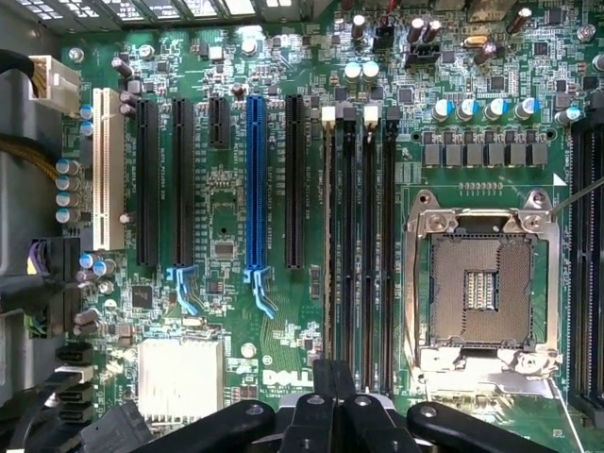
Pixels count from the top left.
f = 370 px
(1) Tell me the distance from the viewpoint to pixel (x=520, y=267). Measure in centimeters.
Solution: 18.8 cm.
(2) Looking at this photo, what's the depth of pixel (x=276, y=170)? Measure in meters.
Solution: 0.201 m.
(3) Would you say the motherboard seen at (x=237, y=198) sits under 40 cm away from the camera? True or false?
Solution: True.
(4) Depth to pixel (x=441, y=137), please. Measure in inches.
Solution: 7.6 in.
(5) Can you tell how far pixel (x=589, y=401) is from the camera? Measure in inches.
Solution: 7.1 in.
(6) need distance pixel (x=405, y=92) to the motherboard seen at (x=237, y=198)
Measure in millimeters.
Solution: 106 mm.
